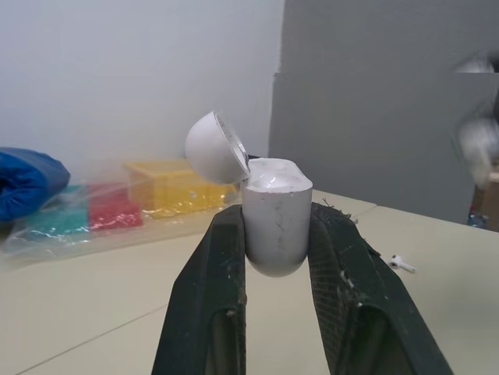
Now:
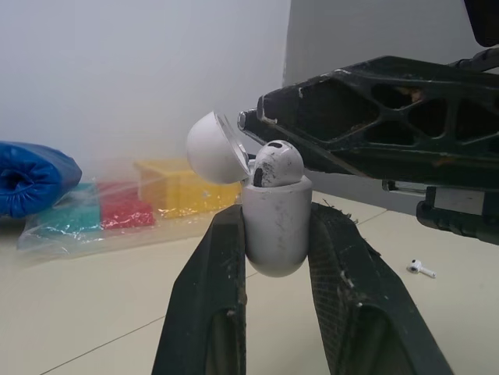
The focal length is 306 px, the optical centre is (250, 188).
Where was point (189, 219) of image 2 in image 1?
[173, 220]
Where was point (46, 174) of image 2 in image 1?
[31, 179]
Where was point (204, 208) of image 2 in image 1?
[189, 209]
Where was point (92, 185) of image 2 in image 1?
[81, 187]
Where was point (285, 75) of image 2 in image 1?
[278, 74]
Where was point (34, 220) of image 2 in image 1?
[22, 224]
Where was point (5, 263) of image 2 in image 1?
out of view
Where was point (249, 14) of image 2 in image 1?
[237, 12]
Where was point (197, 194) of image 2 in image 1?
[184, 194]
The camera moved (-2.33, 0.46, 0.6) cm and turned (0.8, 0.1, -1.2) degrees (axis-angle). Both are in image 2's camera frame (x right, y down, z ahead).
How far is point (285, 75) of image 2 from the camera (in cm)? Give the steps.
In image 1: (278, 74)
Lens distortion: small
Without the rotation = (278, 74) rotated by (-0.8, -0.1, 1.2) degrees = (280, 79)
Shift in x = 280 − 285 = -5 px, too small to triangulate
Estimated depth ≈ 85.1 cm
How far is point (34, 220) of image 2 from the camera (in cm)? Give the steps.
In image 1: (22, 224)
Lens distortion: too large to triangulate
Estimated depth ≈ 36.2 cm
